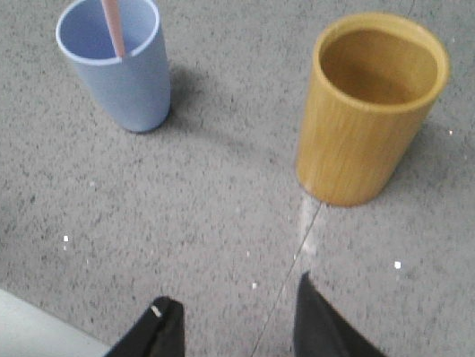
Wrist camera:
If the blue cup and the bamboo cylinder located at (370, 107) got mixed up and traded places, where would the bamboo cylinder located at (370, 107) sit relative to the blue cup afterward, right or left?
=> left
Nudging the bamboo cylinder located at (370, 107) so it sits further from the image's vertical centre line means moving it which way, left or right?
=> right
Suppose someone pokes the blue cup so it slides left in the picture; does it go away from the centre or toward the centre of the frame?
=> away from the centre
